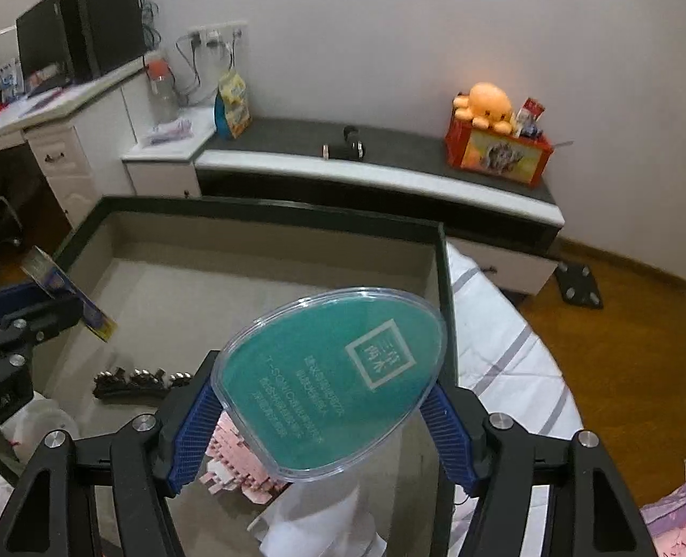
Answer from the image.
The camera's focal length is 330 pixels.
### Find the distance between the spot at pixel (239,5) and the camera. (in centimetres) Roughly is fine. Reply in plain English.
Close to 79 cm.

### Check: the spot at pixel (235,528) nearer than 7 cm to camera?
No

### Is the spot at pixel (75,426) located more distant from the camera compared to the spot at pixel (216,100)?
No

